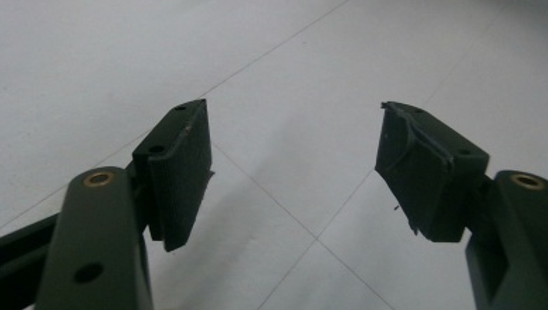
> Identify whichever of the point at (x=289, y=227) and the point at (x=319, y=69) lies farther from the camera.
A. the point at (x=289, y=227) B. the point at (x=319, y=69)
B
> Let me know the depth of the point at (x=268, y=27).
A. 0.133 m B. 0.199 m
B
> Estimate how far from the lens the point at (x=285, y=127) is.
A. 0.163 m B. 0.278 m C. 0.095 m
A
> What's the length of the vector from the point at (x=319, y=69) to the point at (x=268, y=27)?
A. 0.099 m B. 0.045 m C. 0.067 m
B
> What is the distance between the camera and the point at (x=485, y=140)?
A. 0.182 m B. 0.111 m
A
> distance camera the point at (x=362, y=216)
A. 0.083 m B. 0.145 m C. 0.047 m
B
